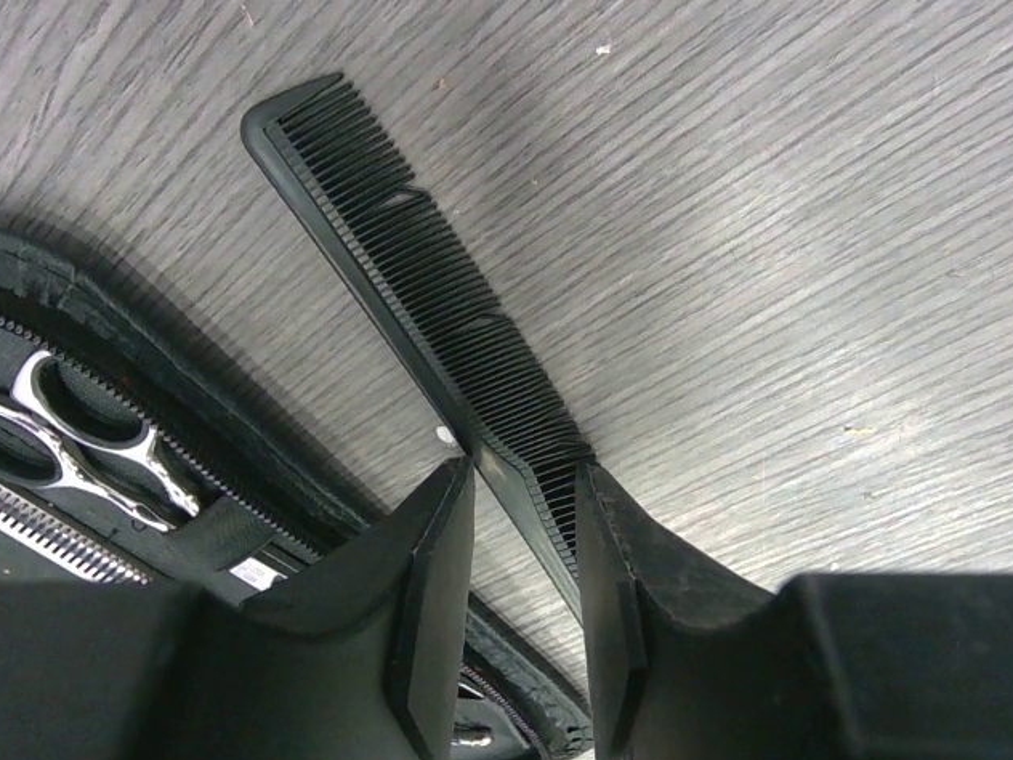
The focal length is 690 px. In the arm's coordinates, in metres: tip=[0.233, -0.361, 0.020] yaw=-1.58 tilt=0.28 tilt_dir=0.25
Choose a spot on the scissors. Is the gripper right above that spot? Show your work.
Scissors: at (26, 409)
Where the gripper would land: (519, 466)
Offset right in the picture ≈ -0.101 m
Offset up in the picture ≈ 0.015 m
Picture right, in the arm's axes = (cos(yaw), sin(yaw)) = (cos(-1.58), sin(-1.58)) = (-0.009, -1.000)
Picture up, in the arm's axes = (-sin(yaw), cos(yaw)) = (1.000, -0.009)
Move = offset right × picture right + offset up × picture up = -0.101 × (-0.009, -1.000) + 0.015 × (1.000, -0.009) = (0.016, 0.101) m
New position = tip + move = (0.233, -0.361) + (0.016, 0.101) = (0.249, -0.260) m
Length of the move = √(0.016² + 0.101²) = 0.102 m
Lined up (within 0.02 m)? 0.102 ≥ 0.02, so no
